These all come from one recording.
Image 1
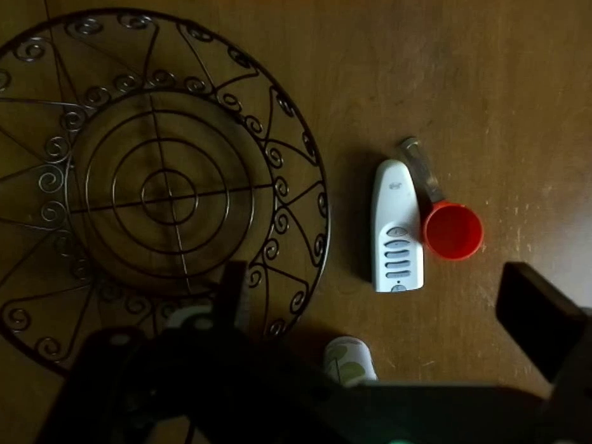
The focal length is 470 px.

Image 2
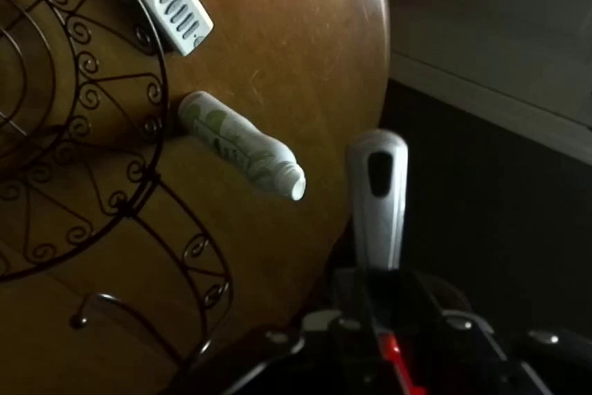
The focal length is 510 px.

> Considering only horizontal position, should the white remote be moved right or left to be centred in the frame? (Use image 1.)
Left
